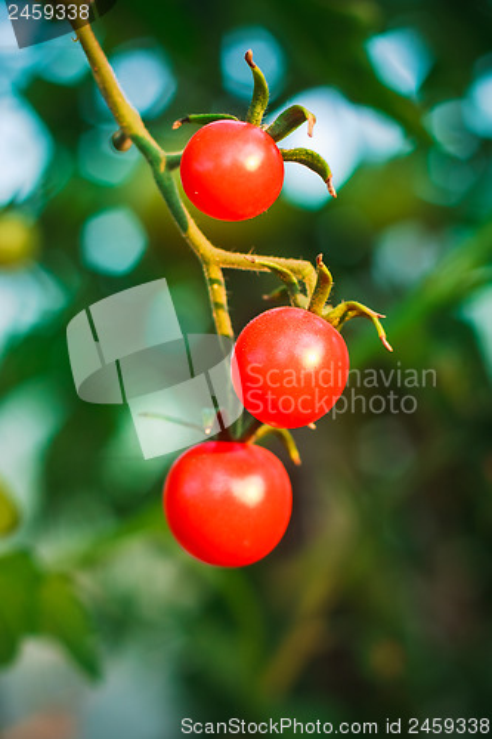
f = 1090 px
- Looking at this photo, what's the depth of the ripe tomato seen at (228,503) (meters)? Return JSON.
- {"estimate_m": 0.213}
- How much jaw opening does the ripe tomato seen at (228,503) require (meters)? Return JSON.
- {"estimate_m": 0.025}
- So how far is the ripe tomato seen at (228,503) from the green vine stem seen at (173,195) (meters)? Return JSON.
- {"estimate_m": 0.061}
